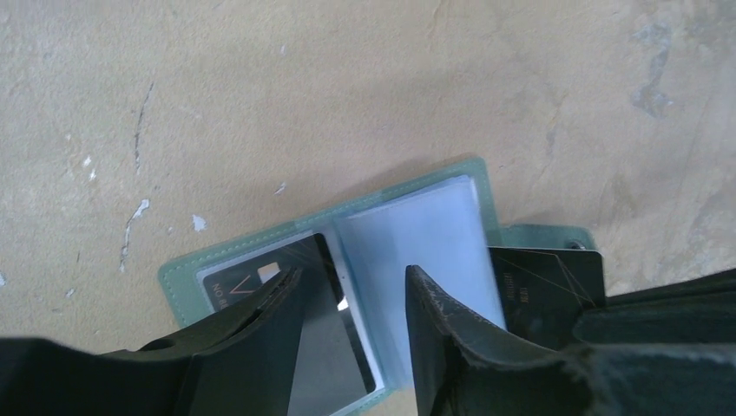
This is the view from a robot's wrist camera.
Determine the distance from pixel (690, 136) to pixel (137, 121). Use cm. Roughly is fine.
32
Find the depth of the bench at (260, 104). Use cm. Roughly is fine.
16
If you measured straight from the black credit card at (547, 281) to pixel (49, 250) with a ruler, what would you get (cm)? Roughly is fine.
20
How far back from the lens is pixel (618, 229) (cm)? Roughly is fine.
24
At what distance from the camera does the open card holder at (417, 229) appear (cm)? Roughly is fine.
18
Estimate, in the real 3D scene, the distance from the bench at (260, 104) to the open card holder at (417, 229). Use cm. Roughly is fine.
9
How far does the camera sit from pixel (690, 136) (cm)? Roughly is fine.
25
